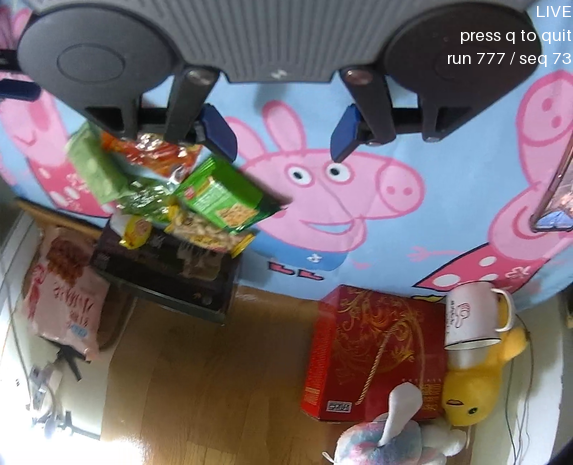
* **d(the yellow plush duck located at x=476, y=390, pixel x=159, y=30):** 48.2 centimetres.
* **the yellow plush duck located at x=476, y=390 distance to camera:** 25.1 centimetres.
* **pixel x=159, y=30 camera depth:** 4.2 centimetres.
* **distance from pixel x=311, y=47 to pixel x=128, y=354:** 53.6 centimetres.
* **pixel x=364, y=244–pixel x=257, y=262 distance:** 15.2 centimetres.
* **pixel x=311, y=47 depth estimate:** 5.0 centimetres.
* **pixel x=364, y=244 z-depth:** 26.4 centimetres.
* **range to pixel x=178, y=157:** 20.6 centimetres.
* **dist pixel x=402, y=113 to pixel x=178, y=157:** 17.5 centimetres.
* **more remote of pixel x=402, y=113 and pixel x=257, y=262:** Pixel x=257, y=262.
